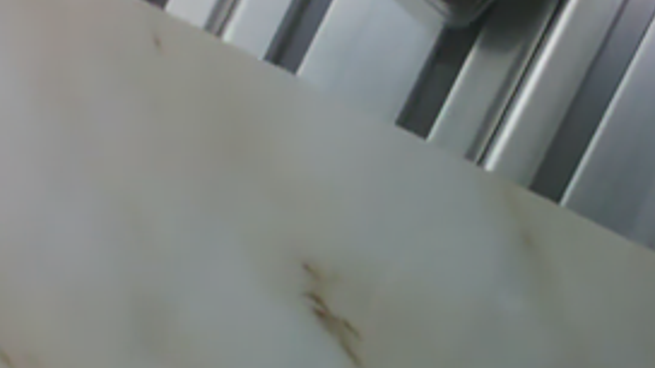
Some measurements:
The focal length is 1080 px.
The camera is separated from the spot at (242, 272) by 298 millimeters.
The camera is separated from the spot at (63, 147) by 304 millimeters.
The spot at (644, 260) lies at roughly 287 millimeters from the camera.
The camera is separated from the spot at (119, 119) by 302 millimeters.
